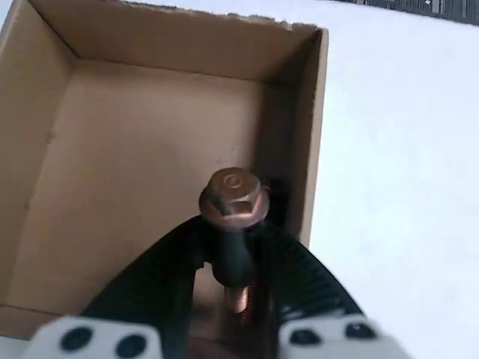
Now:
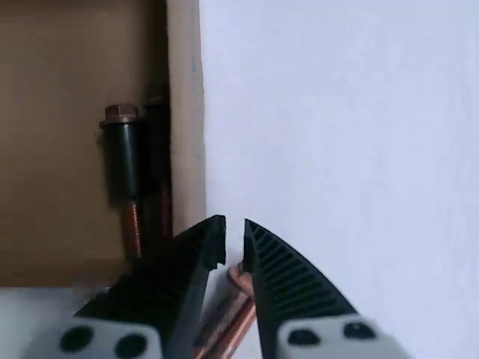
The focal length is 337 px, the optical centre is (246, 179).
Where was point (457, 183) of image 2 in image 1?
out of view
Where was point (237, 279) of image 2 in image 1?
out of view
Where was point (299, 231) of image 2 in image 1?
hidden
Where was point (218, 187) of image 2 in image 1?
hidden
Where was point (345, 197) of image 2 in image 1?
[413, 315]
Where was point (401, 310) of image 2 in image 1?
out of view
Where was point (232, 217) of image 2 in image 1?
hidden
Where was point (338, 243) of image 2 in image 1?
out of view
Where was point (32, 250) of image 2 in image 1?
hidden
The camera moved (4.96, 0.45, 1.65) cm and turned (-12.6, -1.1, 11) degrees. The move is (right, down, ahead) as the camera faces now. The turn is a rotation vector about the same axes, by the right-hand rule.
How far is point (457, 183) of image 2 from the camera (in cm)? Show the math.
Same point in image 1: out of view, so can't triangulate
Estimated depth: about 16.6 cm
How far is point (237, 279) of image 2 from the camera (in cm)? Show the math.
Same point in image 1: out of view, so can't triangulate
Estimated depth: about 15.6 cm
